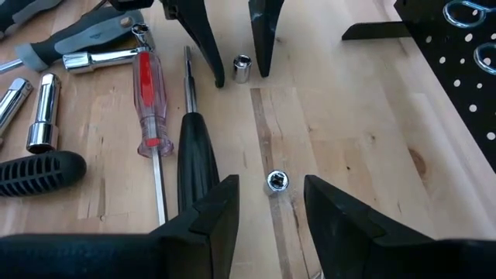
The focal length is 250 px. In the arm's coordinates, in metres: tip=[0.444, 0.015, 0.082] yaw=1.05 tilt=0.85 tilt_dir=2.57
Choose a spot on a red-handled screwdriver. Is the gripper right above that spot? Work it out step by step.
Red-handled screwdriver: pixel (156, 147)
Where the gripper would land: (257, 220)
Error right in the picture ≈ -0.072 m
Error up in the picture ≈ 0.044 m
Picture right, in the arm's axes = (cos(yaw), sin(yaw)) = (cos(1.05), sin(1.05)) = (0.498, 0.867)
Picture up, in the arm's axes = (-sin(yaw), cos(yaw)) = (-0.867, 0.498)
Move = error right · picture right + error up · picture up = -0.072 · (0.498, 0.867) + 0.044 · (-0.867, 0.498) = (-0.074, -0.041) m
New position = tip + move = (0.444, 0.015) + (-0.074, -0.041) = (0.370, -0.026) m
Length of the move = √((-0.074)² + (-0.041)²) = 0.085 m
Lined up (within 0.02 m)? 0.085 ≥ 0.02, so no
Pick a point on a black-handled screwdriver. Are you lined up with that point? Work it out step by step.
Black-handled screwdriver: pixel (102, 28)
Where the gripper would land: (257, 220)
Error right in the picture ≈ -0.134 m
Error up in the picture ≈ 0.149 m
Picture right, in the arm's axes = (cos(yaw), sin(yaw)) = (cos(1.05), sin(1.05)) = (0.498, 0.867)
Picture up, in the arm's axes = (-sin(yaw), cos(yaw)) = (-0.867, 0.498)
Move = error right · picture right + error up · picture up = -0.134 · (0.498, 0.867) + 0.149 · (-0.867, 0.498) = (-0.196, -0.042) m
New position = tip + move = (0.444, 0.015) + (-0.196, -0.042) = (0.248, -0.027) m
Length of the move = √((-0.196)² + (-0.042)²) = 0.200 m
Lined up (within 0.02 m)? 0.200 ≥ 0.02, so no
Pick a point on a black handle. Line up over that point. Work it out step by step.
Black handle: pixel (36, 174)
Where the gripper would land: (257, 220)
Error right in the picture ≈ -0.139 m
Error up in the picture ≈ 0.019 m
Picture right, in the arm's axes = (cos(yaw), sin(yaw)) = (cos(1.05), sin(1.05)) = (0.498, 0.867)
Picture up, in the arm's axes = (-sin(yaw), cos(yaw)) = (-0.867, 0.498)
Move = error right · picture right + error up · picture up = -0.139 · (0.498, 0.867) + 0.019 · (-0.867, 0.498) = (-0.086, -0.111) m
New position = tip + move = (0.444, 0.015) + (-0.086, -0.111) = (0.358, -0.096) m
Length of the move = √((-0.086)² + (-0.111)²) = 0.140 m
Already lined up (within 0.02 m)? 0.140 ≥ 0.02, so no
